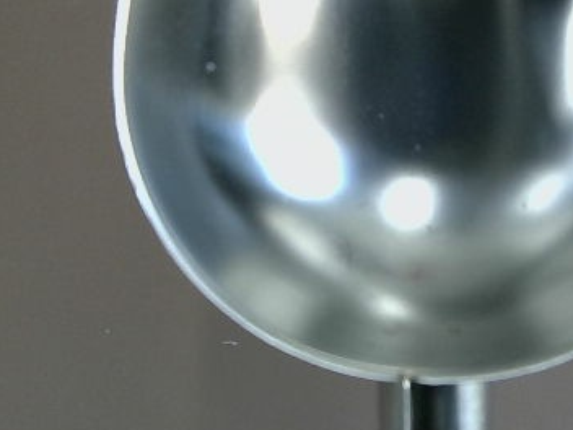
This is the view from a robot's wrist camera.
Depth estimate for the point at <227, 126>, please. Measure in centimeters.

12.7 centimeters

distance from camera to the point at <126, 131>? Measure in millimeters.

119 millimeters

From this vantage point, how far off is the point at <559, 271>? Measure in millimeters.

118 millimeters

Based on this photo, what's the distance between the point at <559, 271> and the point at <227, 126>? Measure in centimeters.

5.9 centimeters

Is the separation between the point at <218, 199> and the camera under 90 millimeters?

no

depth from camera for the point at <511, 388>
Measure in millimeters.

294 millimeters

